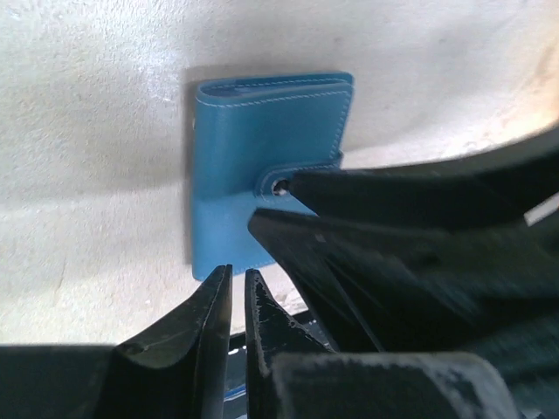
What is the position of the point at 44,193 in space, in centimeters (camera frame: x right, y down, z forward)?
(-9.2, -0.6, 14.2)

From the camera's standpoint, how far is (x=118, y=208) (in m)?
0.162

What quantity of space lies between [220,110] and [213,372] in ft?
0.309

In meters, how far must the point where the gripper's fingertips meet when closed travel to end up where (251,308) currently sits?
0.050

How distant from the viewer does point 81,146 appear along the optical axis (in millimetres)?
138

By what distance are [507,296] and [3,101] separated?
0.157 meters

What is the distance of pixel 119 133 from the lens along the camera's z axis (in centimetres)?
14.3

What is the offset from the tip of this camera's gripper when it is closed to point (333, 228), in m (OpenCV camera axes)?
(0.035, -0.019, -0.013)

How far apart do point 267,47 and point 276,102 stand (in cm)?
2.3

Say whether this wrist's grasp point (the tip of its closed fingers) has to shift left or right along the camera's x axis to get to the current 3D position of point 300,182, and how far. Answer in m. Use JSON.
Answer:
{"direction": "right", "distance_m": 0.026}

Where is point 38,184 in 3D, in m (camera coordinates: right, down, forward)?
(-0.093, -0.010, 0.139)

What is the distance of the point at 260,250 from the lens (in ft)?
0.665

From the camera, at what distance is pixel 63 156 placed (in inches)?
5.40

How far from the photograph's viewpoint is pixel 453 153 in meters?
0.268

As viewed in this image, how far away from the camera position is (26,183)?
5.35 inches

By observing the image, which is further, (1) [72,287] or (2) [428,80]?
(2) [428,80]

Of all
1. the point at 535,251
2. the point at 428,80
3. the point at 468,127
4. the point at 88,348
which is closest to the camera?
the point at 88,348

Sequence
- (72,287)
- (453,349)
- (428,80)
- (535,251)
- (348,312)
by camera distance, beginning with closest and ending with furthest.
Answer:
1. (535,251)
2. (453,349)
3. (348,312)
4. (72,287)
5. (428,80)

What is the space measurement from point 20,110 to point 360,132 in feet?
0.521

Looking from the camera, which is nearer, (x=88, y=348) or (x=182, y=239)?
(x=88, y=348)

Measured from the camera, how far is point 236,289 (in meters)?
0.232

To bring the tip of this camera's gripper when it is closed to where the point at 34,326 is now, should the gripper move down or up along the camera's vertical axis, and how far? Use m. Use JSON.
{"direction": "down", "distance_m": 0.032}

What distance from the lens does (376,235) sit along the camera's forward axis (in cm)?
12.5

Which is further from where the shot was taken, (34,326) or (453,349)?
(34,326)

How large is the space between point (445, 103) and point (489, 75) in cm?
3.4

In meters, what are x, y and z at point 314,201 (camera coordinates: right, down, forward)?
(0.016, -0.004, 0.175)

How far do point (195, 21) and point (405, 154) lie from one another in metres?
0.159
